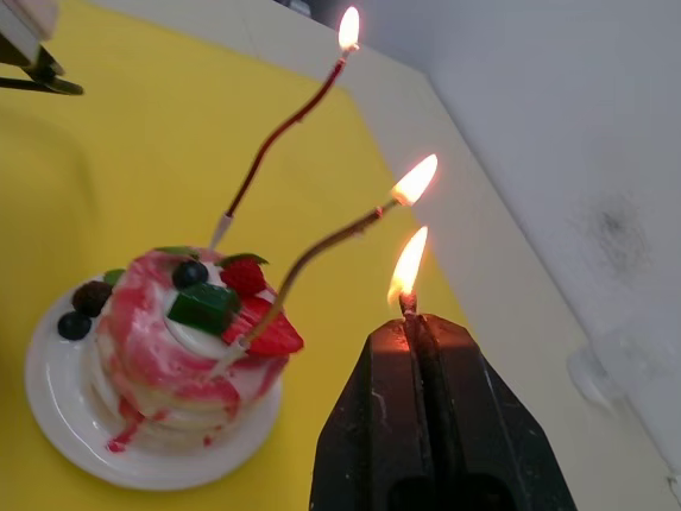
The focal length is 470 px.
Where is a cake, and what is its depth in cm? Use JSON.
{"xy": [174, 311], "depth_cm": 18.1}
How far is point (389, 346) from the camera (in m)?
0.080
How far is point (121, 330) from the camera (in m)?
0.182
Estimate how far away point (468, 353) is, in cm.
7.7
